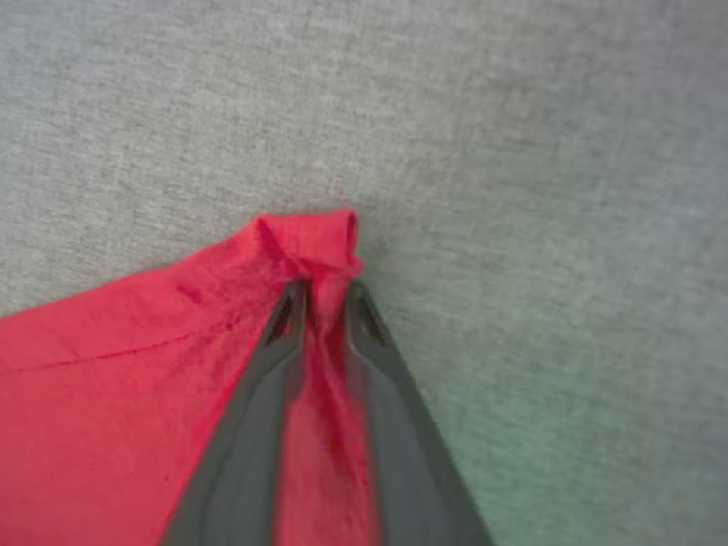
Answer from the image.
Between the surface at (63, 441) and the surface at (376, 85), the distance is 129 millimetres.
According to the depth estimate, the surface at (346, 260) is 84 millimetres from the camera.
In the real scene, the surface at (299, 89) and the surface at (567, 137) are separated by 60 millimetres, point to point.
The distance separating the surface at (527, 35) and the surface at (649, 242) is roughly 52 millimetres.
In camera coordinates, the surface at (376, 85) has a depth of 84 millimetres.
